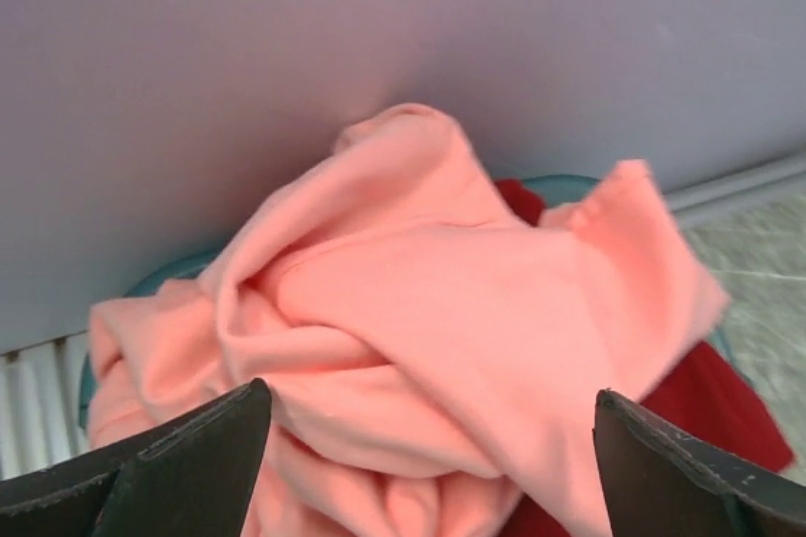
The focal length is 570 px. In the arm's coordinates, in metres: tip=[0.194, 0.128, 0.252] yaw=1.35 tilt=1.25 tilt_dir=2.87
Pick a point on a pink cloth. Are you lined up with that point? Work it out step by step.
Pink cloth: at (433, 337)
Spot straight below the gripper: (414, 438)
Error right in the picture ≈ 0.005 m
Error up in the picture ≈ 0.035 m
Picture right, in the arm's axes = (cos(yaw), sin(yaw)) = (cos(1.35), sin(1.35)) = (0.219, 0.976)
Picture up, in the arm's axes = (-sin(yaw), cos(yaw)) = (-0.976, 0.219)
Move = error right × picture right + error up × picture up = 0.005 × (0.219, 0.976) + 0.035 × (-0.976, 0.219) = (-0.033, 0.013) m
New position = tip + move = (0.194, 0.128) + (-0.033, 0.013) = (0.161, 0.141) m
Length of the move = √((-0.033)² + 0.013²) = 0.035 m
Lined up (within 0.02 m)? 0.035 ≥ 0.02, so no
